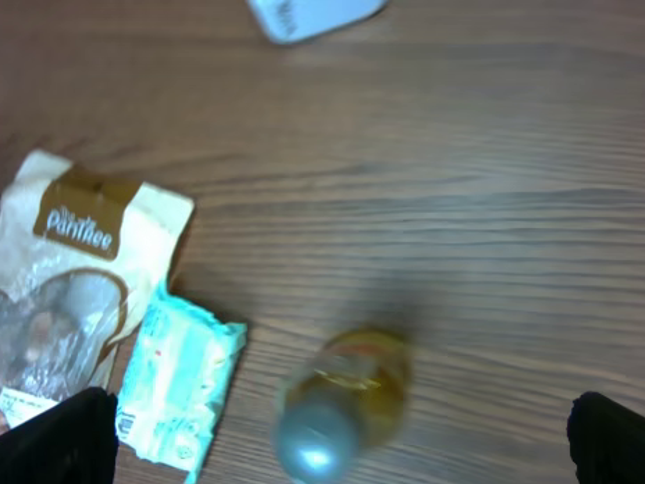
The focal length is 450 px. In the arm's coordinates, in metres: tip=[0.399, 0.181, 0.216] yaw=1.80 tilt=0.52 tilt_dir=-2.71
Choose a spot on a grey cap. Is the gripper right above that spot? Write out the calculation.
Grey cap: pixel (320, 433)
Going straight down, the gripper lands at: (393, 324)
Gap right in the picture ~ -0.017 m
Gap up in the picture ~ -0.022 m
Picture right, in the arm's axes = (cos(yaw), sin(yaw)) = (cos(1.80), sin(1.80)) = (-0.227, 0.974)
Picture up, in the arm's axes = (-sin(yaw), cos(yaw)) = (-0.974, -0.227)
Move = gap right * picture right + gap up * picture up = -0.017 * (-0.227, 0.974) + (-0.022) * (-0.974, -0.227) = (0.025, -0.012) m
New position = tip + move = (0.399, 0.181) + (0.025, -0.012) = (0.424, 0.169) m
Length of the move = sqrt(0.025**2 + (-0.012)**2) = 0.028 m
Lined up (within 0.02 m)? 0.028 >= 0.02, so no
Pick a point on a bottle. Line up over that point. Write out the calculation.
Bottle: pixel (341, 398)
Going straight down, the gripper lands at: (393, 324)
Gap right in the picture ~ -0.012 m
Gap up in the picture ~ -0.014 m
Picture right, in the arm's axes = (cos(yaw), sin(yaw)) = (cos(1.80), sin(1.80)) = (-0.227, 0.974)
Picture up, in the arm's axes = (-sin(yaw), cos(yaw)) = (-0.974, -0.227)
Move = gap right * picture right + gap up * picture up = -0.012 * (-0.227, 0.974) + (-0.014) * (-0.974, -0.227) = (0.016, -0.009) m
New position = tip + move = (0.399, 0.181) + (0.016, -0.009) = (0.415, 0.172) m
Length of the move = sqrt(0.016**2 + (-0.009)**2) = 0.018 m
Lined up already (within 0.02 m)? 0.018 < 0.02, so yes
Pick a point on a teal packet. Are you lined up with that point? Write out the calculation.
Teal packet: pixel (171, 398)
Going straight down, the gripper lands at: (393, 324)
Gap right in the picture ~ -0.152 m
Gap up in the picture ~ -0.052 m
Picture right, in the arm's axes = (cos(yaw), sin(yaw)) = (cos(1.80), sin(1.80)) = (-0.227, 0.974)
Picture up, in the arm's axes = (-sin(yaw), cos(yaw)) = (-0.974, -0.227)
Move = gap right * picture right + gap up * picture up = -0.152 * (-0.227, 0.974) + (-0.052) * (-0.974, -0.227) = (0.085, -0.136) m
New position = tip + move = (0.399, 0.181) + (0.085, -0.136) = (0.484, 0.045) m
Length of the move = sqrt(0.085**2 + (-0.136)**2) = 0.160 m
Lined up (within 0.02 m)? 0.160 >= 0.02, so no
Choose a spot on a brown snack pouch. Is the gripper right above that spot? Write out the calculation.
Brown snack pouch: pixel (88, 230)
Going straight down, the gripper lands at: (393, 324)
Gap right in the picture ~ -0.228 m
Gap up in the picture ~ 0.067 m
Picture right, in the arm's axes = (cos(yaw), sin(yaw)) = (cos(1.80), sin(1.80)) = (-0.227, 0.974)
Picture up, in the arm's axes = (-sin(yaw), cos(yaw)) = (-0.974, -0.227)
Move = gap right * picture right + gap up * picture up = -0.228 * (-0.227, 0.974) + 0.067 * (-0.974, -0.227) = (-0.014, -0.237) m
New position = tip + move = (0.399, 0.181) + (-0.014, -0.237) = (0.385, -0.056) m
Length of the move = sqrt((-0.014)**2 + (-0.237)**2) = 0.237 m
Lined up (within 0.02 m)? 0.237 >= 0.02, so no
